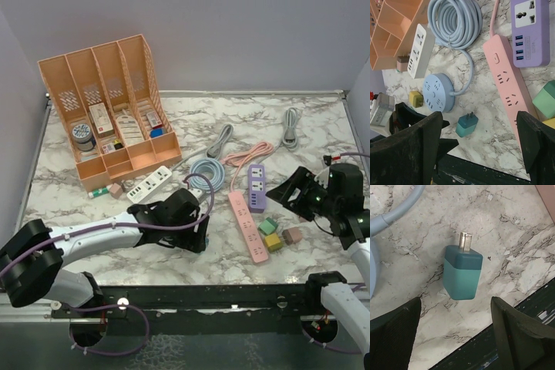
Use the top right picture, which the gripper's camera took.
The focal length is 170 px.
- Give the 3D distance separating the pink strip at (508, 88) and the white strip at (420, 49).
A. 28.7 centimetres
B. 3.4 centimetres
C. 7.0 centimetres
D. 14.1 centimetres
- A
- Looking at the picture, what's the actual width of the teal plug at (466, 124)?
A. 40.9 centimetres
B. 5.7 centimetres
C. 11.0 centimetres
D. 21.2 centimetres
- B
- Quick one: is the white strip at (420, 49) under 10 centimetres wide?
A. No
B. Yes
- B
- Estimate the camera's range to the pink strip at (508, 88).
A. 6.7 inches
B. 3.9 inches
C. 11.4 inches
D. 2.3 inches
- C
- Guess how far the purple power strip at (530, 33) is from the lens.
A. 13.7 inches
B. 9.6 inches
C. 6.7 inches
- B
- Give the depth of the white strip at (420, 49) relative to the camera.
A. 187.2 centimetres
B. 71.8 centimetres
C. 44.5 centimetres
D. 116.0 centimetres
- C
